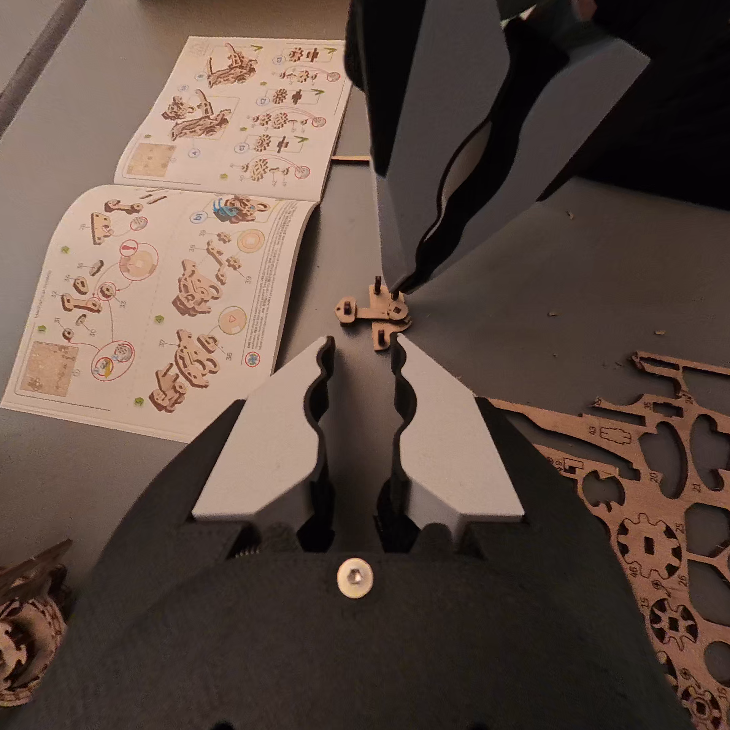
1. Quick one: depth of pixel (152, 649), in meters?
0.043 m
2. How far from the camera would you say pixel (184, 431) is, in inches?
5.9 in
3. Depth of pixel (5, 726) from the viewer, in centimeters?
11.9 cm
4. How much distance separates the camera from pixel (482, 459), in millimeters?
75 mm
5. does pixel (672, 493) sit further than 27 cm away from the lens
No
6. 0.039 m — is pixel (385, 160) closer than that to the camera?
No
